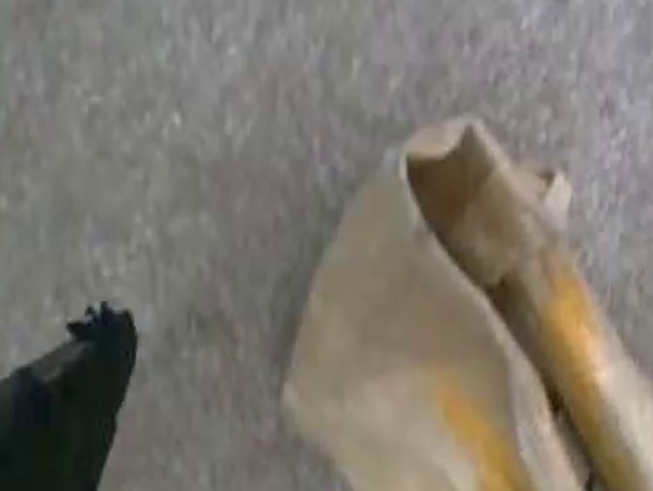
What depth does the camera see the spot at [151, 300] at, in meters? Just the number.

0.181

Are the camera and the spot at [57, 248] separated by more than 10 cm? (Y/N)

Y

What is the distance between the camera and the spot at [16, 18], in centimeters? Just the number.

17.8

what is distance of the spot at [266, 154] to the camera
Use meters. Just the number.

0.191

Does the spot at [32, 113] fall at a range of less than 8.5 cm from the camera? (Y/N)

N

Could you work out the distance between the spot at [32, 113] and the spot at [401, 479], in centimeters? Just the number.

10.3

